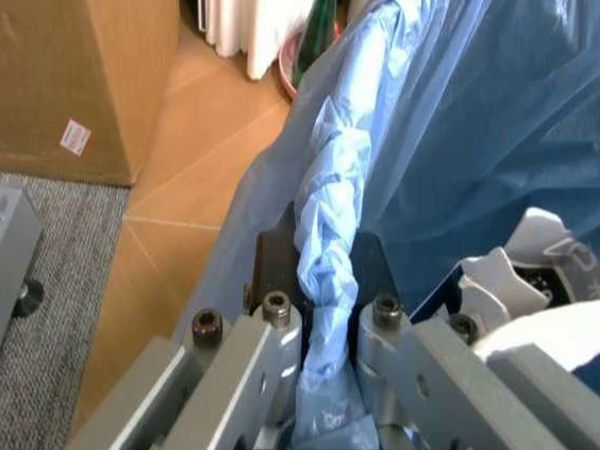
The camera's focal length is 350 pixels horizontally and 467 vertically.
### How far does the surface at (466,189) lie from the point of view of this shot?
A. 8.7 in B. 26.8 in C. 47.1 in D. 15.3 in
A

### Compute the depth of the surface at (476,76) in camera coordinates.
A. 13.1 in B. 7.1 in
B

### camera to the surface at (269,102) distance pls
A. 27.4 in B. 13.1 in C. 57.3 in D. 6.3 in
A

### How much distance separates the camera from the surface at (268,263)?
A. 4.3 in B. 6.9 in C. 1.7 in D. 2.7 in
A

### What's the depth of the surface at (114,140) in this frame?
A. 10.5 in B. 58.0 in C. 32.9 in D. 18.6 in
D

### From where the camera is, is the surface at (112,166) the more distant one compared to the surface at (40,387)?
A. Yes B. No
A

### how far is it the surface at (466,189) to the surface at (268,263)
A. 12.6 in B. 6.3 in
B

### I'm wondering how far the surface at (269,102) is from the surface at (114,140).
A. 42.9 in B. 12.4 in C. 28.4 in D. 18.8 in
B

